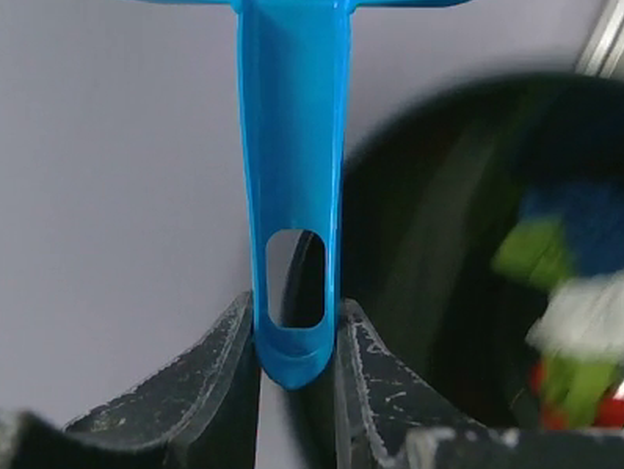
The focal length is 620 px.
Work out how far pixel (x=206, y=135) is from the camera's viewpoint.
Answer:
Around 27.9 centimetres
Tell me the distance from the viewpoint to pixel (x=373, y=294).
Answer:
Around 34.3 centimetres
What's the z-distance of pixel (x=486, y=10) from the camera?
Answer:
Around 39.4 centimetres
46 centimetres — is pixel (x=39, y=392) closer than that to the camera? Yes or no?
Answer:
Yes
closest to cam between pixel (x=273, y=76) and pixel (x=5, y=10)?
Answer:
Pixel (x=273, y=76)
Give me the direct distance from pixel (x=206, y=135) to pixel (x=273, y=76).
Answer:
Around 17.3 centimetres
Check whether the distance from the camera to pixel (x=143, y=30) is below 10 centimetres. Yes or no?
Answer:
No
